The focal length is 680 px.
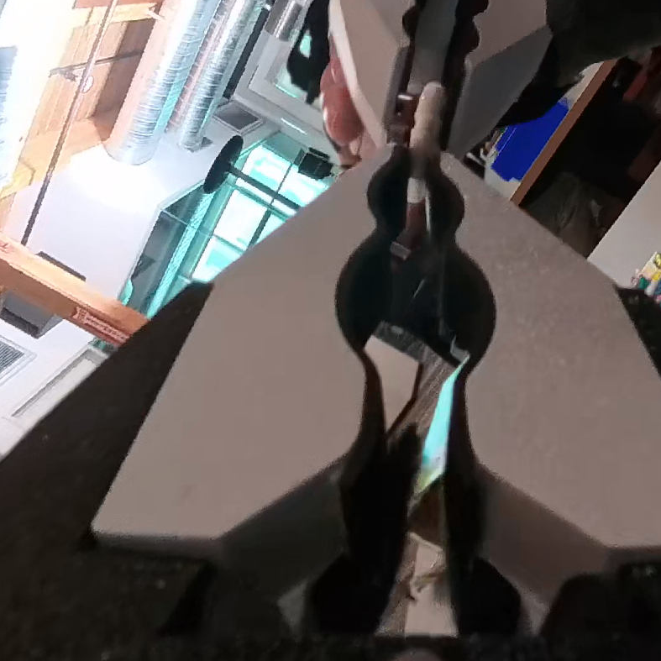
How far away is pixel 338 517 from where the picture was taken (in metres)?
0.075

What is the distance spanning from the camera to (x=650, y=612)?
0.061 m

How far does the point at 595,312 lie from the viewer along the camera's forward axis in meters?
0.088

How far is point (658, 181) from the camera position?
0.806 m

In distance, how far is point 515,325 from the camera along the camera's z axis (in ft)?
0.286

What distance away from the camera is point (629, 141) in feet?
6.422

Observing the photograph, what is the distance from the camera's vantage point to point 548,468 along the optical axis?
7.1cm

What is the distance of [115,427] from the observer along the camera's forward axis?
0.264 feet

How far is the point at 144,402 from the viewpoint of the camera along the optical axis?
0.083 m
